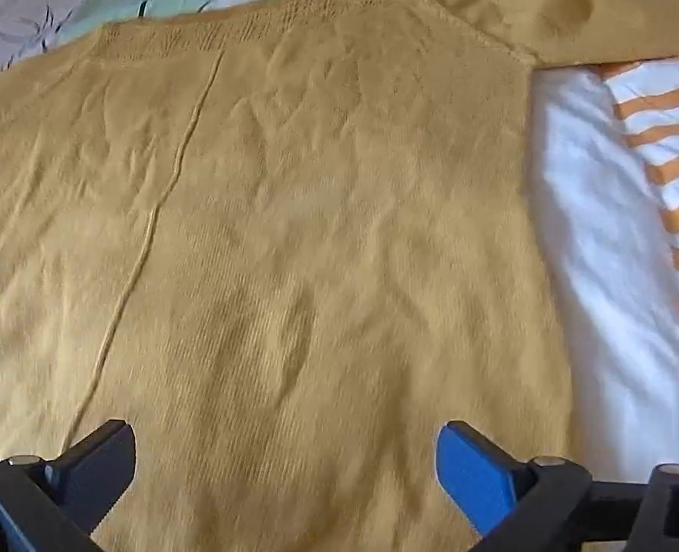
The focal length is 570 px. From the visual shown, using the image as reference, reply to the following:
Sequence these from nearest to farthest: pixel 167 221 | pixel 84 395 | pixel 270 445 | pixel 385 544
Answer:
1. pixel 385 544
2. pixel 270 445
3. pixel 84 395
4. pixel 167 221

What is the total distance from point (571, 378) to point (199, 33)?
0.373 metres

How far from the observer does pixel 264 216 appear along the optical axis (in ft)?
0.890

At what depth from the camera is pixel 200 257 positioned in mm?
262

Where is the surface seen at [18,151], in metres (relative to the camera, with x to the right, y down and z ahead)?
(-0.238, -0.096, 0.376)

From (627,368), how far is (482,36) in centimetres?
23.6

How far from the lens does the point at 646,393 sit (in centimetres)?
18.6

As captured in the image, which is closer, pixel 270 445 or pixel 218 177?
pixel 270 445

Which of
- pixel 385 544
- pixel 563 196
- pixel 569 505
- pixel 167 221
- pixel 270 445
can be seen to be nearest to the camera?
pixel 569 505

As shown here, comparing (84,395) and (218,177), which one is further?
(218,177)

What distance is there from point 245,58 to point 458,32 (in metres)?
0.144

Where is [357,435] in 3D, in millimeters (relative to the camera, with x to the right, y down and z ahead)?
(7, 55, 194)

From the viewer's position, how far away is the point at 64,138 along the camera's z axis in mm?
368

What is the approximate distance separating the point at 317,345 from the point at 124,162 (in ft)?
0.628

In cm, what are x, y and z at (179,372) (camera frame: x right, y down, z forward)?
(-6.3, 3.8, 21.9)

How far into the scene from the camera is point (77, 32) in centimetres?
49.1

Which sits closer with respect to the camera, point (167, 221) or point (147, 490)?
point (147, 490)

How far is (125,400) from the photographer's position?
215 mm

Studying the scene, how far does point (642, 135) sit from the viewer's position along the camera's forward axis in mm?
272

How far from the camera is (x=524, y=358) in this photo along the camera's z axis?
199 mm

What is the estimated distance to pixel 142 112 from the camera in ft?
1.186

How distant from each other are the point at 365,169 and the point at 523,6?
0.612ft

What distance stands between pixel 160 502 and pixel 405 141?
0.202m
